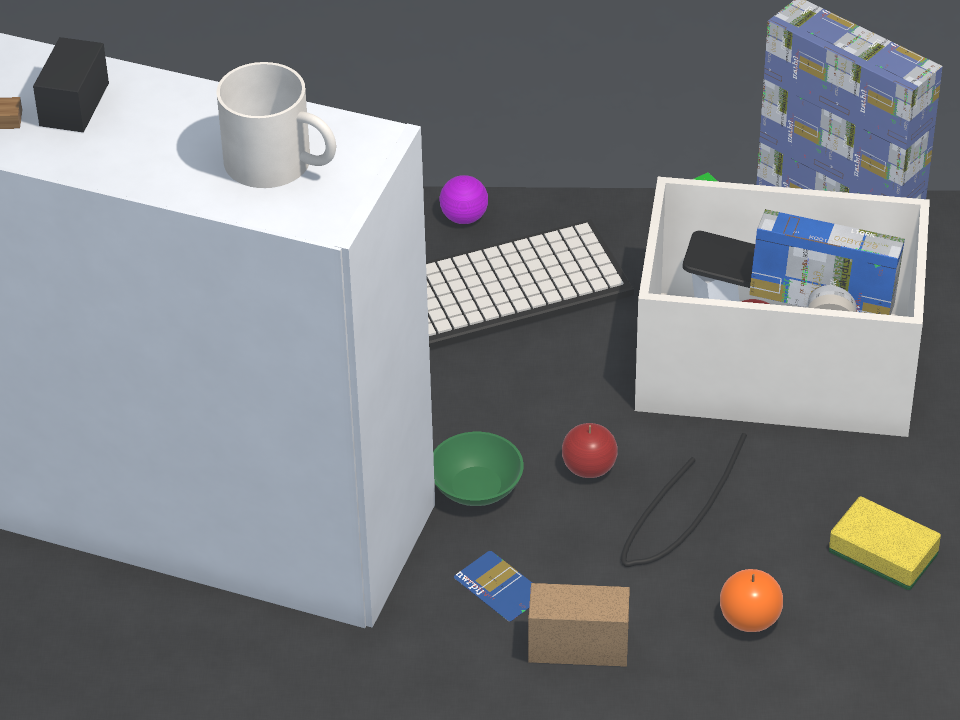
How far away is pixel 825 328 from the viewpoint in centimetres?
305.1

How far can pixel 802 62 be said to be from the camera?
10.533 ft

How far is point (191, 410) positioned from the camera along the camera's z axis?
2.822 m

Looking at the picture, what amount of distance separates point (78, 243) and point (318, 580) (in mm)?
454

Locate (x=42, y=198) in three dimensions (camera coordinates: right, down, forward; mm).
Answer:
(-408, -151, 2689)

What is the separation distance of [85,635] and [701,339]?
2.372ft

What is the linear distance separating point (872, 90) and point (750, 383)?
351 millimetres

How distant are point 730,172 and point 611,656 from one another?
162.0cm

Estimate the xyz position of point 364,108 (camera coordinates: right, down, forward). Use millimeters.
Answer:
(-181, -395, 4523)

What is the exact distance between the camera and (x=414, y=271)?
110.57 inches

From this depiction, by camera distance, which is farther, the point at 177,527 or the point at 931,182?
the point at 931,182

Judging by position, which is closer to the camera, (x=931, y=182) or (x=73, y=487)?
(x=73, y=487)

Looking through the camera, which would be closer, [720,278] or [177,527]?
[177,527]

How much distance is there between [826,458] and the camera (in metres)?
3.124

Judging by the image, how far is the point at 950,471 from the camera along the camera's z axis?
10.196 feet

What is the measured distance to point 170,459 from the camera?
2.886 m

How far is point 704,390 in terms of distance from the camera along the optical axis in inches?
123.70
